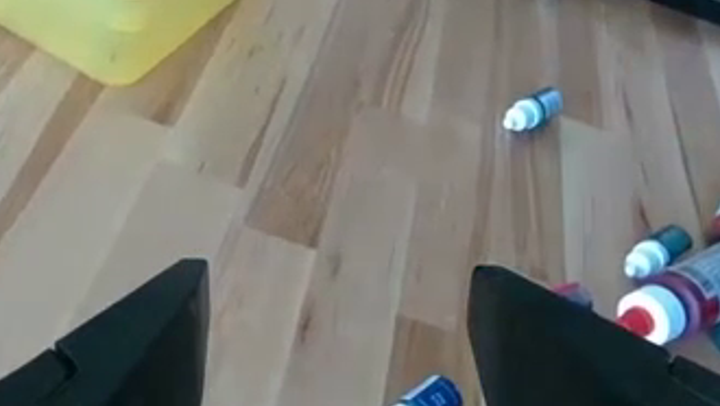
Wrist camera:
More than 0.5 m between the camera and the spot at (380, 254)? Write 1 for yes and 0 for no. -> 0
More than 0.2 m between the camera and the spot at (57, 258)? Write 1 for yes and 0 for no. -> 1
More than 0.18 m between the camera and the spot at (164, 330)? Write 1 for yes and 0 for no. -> 0
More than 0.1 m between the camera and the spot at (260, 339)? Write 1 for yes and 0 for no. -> 1
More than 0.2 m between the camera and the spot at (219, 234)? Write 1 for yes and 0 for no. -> 1
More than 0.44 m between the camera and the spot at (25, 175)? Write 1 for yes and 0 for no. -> 0
